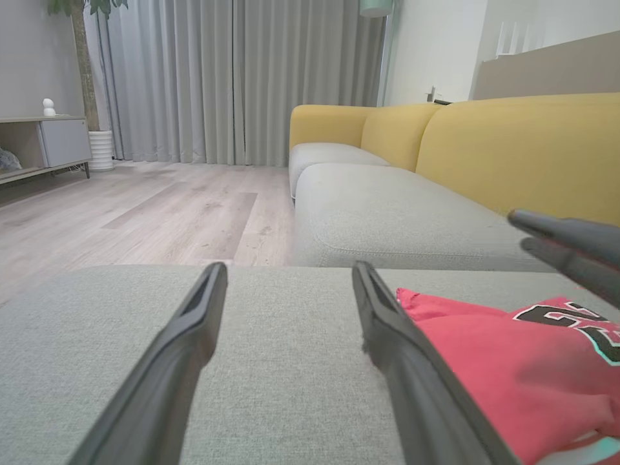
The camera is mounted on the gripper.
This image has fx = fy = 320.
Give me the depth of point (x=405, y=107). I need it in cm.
200.9 centimeters

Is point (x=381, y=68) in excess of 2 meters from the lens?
yes

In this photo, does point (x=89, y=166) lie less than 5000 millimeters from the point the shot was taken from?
yes

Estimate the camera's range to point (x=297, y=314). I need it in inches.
12.6 inches

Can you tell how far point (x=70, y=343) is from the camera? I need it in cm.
26.1 centimeters

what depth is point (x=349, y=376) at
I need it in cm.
24.4 centimeters

